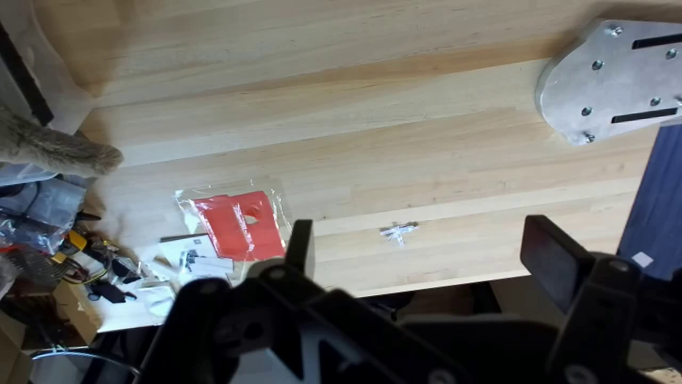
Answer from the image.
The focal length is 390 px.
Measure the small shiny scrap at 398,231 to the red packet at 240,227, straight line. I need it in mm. 290mm
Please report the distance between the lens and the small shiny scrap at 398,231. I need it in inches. 28.5in
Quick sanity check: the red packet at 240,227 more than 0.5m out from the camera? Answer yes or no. Yes
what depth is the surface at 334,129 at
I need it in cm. 60.1cm
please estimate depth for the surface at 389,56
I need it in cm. 53.7cm
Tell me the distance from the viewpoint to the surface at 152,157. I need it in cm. 62.5cm
